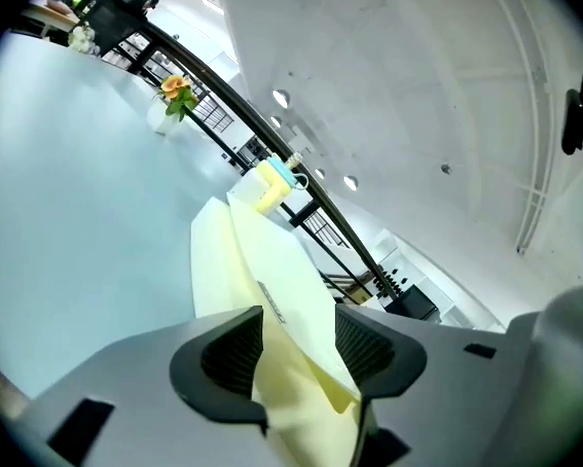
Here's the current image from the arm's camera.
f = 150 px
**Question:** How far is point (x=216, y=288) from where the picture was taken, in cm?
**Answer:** 13.3

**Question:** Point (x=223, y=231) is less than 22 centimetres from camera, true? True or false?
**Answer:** True.

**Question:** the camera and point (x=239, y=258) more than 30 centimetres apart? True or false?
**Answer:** False.

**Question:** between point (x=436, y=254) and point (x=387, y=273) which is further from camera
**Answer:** point (x=387, y=273)

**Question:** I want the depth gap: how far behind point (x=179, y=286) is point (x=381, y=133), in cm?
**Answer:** 275.5

